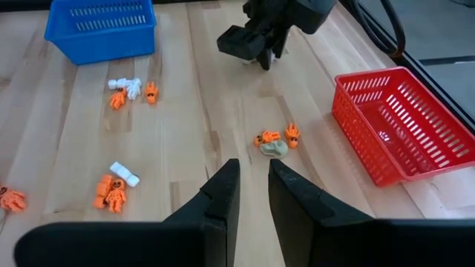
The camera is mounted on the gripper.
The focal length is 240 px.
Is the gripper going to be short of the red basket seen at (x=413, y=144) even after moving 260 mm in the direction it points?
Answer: No
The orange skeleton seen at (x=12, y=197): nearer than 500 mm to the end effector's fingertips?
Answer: Yes
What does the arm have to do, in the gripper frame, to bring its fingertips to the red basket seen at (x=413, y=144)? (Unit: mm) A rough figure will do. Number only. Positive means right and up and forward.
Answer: [224, -71, 199]
